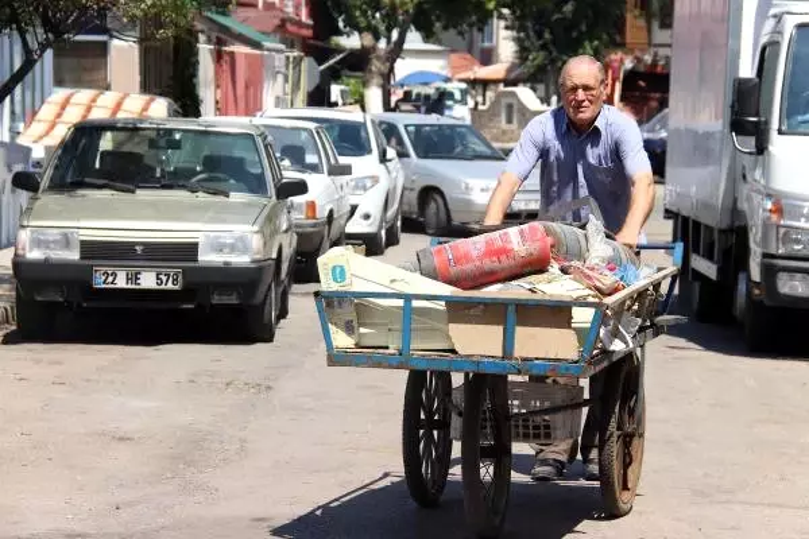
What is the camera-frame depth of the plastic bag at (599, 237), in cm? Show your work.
Edge pixels: (592, 214), (592, 265)
True size across the view ≈ 19.5 cm
Size in pixels = 265 - 214 = 51 px
Focal length ≈ 1900 px
Depth = focal length × true size / size in pixels = 1900 × 19.5 / 51 = 726.5 cm
